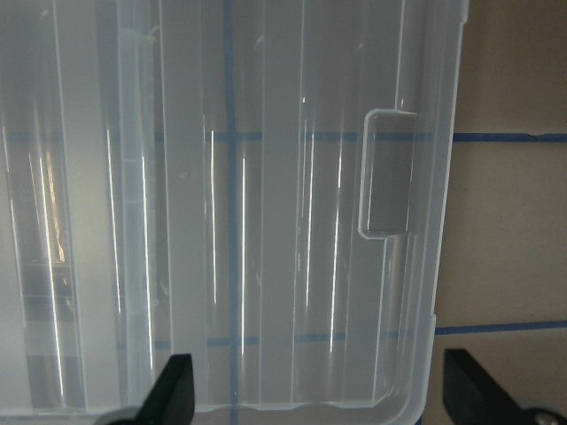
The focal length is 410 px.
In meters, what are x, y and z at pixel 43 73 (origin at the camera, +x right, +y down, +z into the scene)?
(-0.240, -0.138, 0.408)

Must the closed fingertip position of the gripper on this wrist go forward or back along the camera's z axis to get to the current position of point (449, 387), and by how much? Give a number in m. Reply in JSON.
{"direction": "back", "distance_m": 0.020}

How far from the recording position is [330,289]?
19.34 inches

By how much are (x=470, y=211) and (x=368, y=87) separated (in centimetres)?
19.3

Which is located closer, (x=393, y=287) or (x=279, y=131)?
(x=279, y=131)

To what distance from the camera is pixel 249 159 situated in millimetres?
449

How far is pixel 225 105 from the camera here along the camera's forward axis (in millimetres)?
434

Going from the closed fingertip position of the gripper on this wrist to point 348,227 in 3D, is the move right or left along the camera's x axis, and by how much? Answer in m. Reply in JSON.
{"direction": "right", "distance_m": 0.062}

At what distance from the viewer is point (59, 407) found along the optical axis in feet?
1.579

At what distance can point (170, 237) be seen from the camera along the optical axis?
0.456m

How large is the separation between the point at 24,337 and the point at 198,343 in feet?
0.634

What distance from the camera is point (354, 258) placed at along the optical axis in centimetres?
48.7

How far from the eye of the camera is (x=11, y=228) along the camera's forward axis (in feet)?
1.427

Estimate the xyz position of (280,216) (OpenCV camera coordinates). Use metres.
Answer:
(-0.006, 0.004, 0.466)

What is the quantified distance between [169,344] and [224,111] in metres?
0.275

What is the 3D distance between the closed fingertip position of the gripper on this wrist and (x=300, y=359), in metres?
0.367

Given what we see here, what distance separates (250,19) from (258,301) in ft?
1.010

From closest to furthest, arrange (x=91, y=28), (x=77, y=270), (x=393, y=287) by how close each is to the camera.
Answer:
(x=91, y=28) → (x=77, y=270) → (x=393, y=287)

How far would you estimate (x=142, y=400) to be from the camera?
0.493 m

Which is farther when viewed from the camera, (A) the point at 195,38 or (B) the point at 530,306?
(B) the point at 530,306

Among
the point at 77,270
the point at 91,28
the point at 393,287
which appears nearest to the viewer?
the point at 91,28

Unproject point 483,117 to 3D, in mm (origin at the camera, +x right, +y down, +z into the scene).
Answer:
(226, -109, 469)

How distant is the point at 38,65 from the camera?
0.405 meters

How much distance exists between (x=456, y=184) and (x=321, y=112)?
182 millimetres

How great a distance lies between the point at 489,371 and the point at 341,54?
0.444 meters

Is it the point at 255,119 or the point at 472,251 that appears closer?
the point at 255,119

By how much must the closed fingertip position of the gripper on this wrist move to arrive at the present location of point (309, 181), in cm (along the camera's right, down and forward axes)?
(1.5, -9.2, 30.2)
